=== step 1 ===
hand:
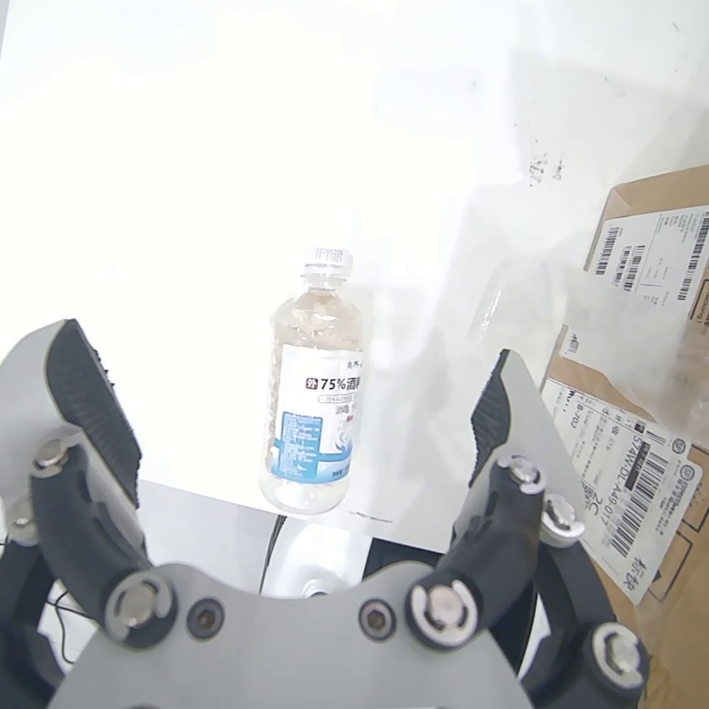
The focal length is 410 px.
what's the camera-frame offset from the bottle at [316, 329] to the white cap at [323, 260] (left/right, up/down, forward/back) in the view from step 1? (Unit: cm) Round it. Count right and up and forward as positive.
(1, 4, 0)
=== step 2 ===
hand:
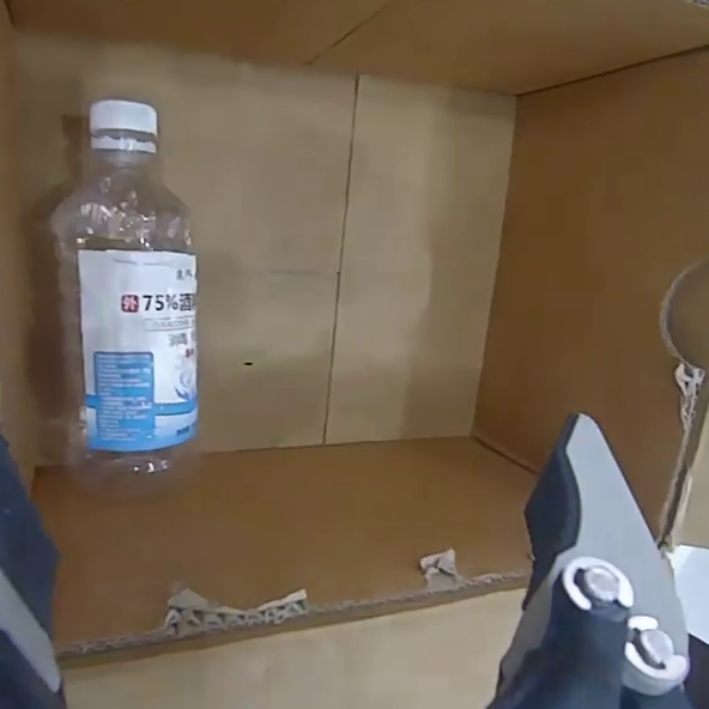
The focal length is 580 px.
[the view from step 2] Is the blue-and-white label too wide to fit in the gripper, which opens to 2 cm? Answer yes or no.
yes
